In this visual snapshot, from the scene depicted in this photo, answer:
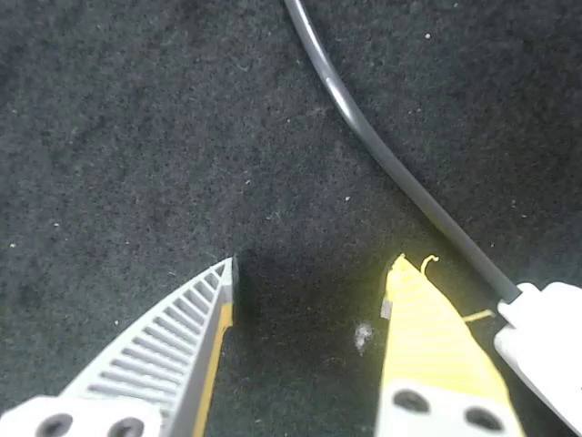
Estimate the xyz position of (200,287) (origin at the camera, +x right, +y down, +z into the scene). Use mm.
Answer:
(-21, 20, 109)

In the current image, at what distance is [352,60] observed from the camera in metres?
0.118

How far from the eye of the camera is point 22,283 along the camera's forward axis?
0.128 m

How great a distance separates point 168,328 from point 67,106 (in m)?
0.075

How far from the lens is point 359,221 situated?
121mm

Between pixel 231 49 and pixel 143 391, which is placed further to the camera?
pixel 231 49

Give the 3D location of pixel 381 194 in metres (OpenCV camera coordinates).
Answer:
(0.029, -0.005, 0.120)

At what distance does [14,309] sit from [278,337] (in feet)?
0.270

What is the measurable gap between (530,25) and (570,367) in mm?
91

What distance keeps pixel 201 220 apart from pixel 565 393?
104mm

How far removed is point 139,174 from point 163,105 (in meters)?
0.022

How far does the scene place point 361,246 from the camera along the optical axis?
0.399ft

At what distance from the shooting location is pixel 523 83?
116mm

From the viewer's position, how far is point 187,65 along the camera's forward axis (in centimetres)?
12.0

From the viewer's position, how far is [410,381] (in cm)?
7.7

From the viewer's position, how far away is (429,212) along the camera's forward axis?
117 mm

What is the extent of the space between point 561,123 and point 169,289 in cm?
12.3

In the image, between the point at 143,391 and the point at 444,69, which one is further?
the point at 444,69

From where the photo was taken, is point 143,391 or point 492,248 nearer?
point 143,391

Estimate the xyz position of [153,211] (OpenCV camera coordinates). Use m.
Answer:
(-0.038, 0.000, 0.124)

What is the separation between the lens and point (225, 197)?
0.122 metres
